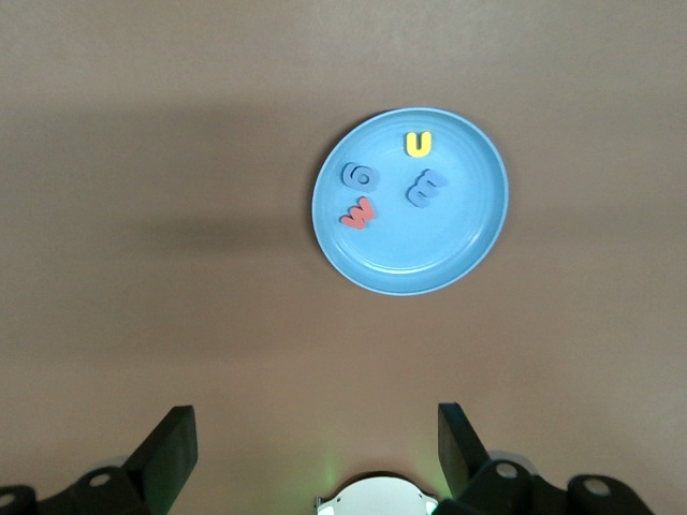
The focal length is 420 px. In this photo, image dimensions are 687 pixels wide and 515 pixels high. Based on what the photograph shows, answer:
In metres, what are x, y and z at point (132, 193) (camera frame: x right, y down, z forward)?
(-0.214, -0.066, 0.415)

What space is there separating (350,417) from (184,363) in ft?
0.752

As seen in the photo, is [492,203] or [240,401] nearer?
[492,203]

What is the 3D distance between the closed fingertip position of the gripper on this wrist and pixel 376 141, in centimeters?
29.8

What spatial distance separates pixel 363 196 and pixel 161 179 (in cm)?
20.1

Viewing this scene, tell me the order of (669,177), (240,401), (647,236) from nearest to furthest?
(669,177), (647,236), (240,401)

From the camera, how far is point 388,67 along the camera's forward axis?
37.9 centimetres

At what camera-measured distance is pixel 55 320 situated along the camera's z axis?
47.2cm

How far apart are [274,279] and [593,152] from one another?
0.362m

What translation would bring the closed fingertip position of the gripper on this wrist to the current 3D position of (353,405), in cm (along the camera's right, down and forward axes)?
(2.1, 13.5, 38.9)

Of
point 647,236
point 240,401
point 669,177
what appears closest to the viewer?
point 669,177

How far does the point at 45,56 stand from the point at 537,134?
0.459 m

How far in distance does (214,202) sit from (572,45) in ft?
1.225

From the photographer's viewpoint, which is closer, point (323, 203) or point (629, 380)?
point (323, 203)

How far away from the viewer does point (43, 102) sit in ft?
1.228

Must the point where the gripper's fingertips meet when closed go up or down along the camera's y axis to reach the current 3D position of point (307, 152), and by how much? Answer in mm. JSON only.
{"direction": "up", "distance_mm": 164}

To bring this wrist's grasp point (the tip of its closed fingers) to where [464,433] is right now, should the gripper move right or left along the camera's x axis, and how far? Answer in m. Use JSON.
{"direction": "right", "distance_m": 0.046}

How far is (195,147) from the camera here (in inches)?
15.72

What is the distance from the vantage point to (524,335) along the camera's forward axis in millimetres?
518

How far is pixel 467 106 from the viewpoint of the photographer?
398 millimetres

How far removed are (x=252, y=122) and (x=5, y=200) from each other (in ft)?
0.857

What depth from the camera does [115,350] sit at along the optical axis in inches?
19.45

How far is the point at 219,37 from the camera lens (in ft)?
1.184

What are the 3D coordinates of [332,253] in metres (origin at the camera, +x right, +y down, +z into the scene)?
(-0.014, -0.006, 0.432)

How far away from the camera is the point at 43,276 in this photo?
1.468 feet

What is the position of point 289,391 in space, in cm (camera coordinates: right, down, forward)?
(-7.3, 17.0, 53.6)

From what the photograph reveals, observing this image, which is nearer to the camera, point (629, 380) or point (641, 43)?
point (641, 43)
